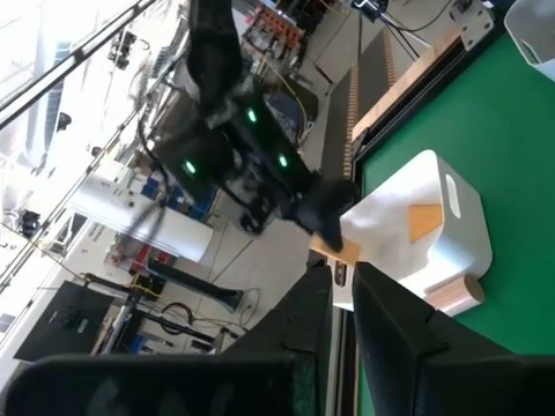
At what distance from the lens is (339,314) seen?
1.859ft

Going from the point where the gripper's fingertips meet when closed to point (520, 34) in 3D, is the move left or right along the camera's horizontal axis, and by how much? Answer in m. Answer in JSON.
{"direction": "right", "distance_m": 0.245}

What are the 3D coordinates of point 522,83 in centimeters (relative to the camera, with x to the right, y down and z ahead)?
(30.7, -15.7, 44.5)

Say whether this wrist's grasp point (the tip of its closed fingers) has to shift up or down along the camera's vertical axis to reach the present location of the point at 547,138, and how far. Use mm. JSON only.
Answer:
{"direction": "up", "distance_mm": 95}

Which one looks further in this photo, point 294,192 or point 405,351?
point 294,192

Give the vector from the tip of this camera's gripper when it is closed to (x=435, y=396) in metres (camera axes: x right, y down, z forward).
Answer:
(0.003, 0.006, -0.058)

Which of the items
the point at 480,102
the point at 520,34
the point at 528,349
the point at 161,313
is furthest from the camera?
the point at 161,313

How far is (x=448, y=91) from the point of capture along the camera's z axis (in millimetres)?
593

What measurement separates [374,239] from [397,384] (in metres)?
0.504

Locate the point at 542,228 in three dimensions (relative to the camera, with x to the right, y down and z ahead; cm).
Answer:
(25.1, 1.9, 33.2)

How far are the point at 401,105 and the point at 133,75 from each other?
4.695 meters

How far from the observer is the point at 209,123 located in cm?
38.9

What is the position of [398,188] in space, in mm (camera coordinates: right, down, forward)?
(167, -26, 505)

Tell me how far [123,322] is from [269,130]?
3.567 m

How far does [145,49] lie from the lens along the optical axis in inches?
186.73

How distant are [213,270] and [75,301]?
1661 mm

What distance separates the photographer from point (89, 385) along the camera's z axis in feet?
0.120

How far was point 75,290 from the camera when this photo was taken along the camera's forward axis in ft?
11.228

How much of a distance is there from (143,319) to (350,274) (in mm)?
3558

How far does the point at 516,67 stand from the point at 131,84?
493.1 cm

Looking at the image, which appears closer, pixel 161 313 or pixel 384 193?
pixel 384 193

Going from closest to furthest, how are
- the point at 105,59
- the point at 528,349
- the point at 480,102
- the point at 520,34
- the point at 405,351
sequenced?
the point at 405,351, the point at 528,349, the point at 520,34, the point at 480,102, the point at 105,59

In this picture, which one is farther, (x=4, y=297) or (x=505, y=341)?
(x=4, y=297)

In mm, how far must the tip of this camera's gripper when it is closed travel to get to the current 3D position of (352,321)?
459

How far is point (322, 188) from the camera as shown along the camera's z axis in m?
0.393

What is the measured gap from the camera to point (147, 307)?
367.4 cm

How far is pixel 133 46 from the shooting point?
4.690m
